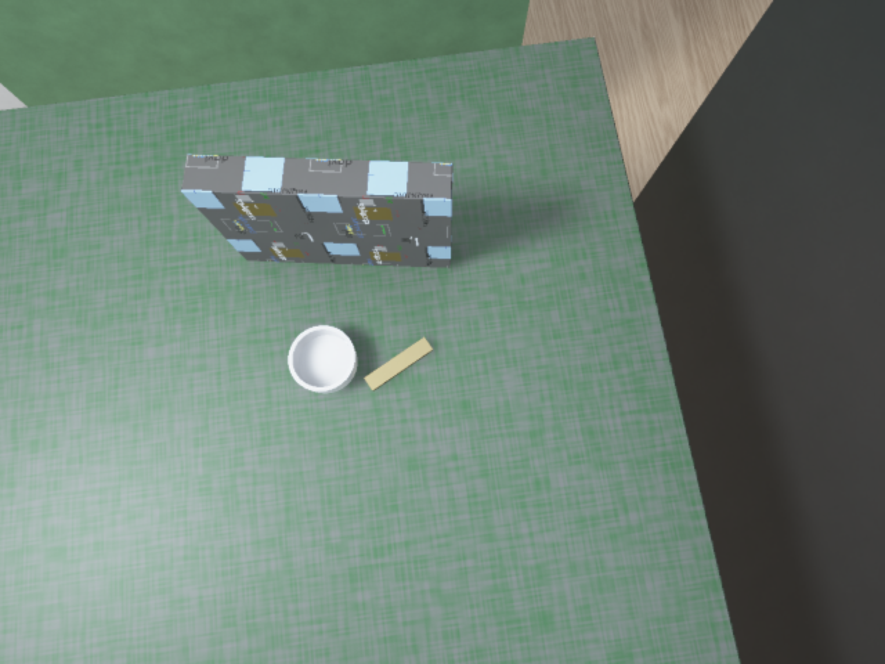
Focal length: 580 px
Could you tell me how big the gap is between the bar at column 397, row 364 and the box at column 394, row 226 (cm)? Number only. 8
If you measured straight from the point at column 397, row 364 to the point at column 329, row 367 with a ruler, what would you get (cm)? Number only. 7
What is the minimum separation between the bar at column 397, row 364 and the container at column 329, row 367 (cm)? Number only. 1
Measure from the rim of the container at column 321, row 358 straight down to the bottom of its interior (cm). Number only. 2
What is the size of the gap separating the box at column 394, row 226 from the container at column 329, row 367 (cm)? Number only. 7
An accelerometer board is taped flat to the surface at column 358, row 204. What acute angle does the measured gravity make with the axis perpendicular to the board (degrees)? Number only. 89
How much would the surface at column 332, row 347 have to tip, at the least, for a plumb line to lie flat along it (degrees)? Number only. 90
